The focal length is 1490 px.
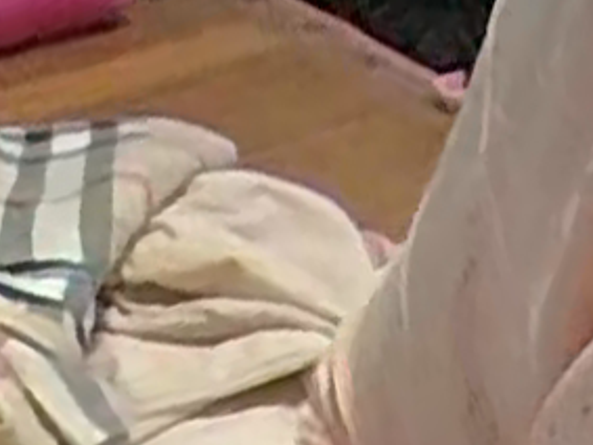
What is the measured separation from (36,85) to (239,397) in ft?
1.710

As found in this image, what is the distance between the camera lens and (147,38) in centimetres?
132.9

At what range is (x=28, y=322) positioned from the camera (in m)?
0.769

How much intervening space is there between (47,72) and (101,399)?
58.9 centimetres

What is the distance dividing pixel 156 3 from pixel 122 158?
0.487 m

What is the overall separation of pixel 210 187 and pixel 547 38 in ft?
2.255

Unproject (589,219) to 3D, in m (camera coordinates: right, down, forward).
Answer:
(0.049, 0.000, 0.266)

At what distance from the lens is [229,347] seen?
2.773 feet

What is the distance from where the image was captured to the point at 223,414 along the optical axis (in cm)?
82.6

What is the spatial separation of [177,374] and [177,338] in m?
0.027

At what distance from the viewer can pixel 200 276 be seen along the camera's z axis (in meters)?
0.879

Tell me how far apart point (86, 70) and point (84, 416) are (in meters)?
0.597

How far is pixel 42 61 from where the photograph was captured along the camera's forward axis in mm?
1297

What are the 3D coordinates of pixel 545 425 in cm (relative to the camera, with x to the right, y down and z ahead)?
(4.4, 3.6, 27.4)

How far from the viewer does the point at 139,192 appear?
89.7cm

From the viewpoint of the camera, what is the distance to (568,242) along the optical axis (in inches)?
10.65

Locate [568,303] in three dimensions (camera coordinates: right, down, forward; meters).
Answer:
(0.048, 0.015, 0.276)

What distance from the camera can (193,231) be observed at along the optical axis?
90.6cm
